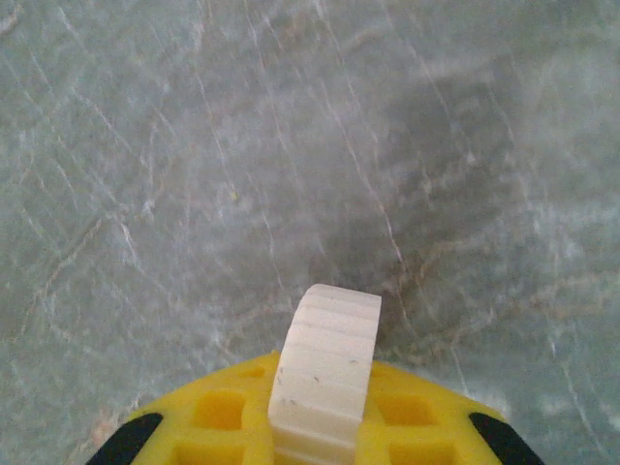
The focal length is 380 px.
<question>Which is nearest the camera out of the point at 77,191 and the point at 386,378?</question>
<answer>point at 386,378</answer>
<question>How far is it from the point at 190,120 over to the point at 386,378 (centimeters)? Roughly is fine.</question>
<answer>8</answer>
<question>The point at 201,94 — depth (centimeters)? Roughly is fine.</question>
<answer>10</answer>
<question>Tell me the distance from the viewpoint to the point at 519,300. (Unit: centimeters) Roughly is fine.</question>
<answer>9</answer>
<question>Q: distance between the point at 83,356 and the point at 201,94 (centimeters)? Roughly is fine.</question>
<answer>10</answer>
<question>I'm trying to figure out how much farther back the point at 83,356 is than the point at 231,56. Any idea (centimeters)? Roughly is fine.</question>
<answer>4</answer>
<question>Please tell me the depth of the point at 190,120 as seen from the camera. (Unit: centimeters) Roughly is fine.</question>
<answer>10</answer>
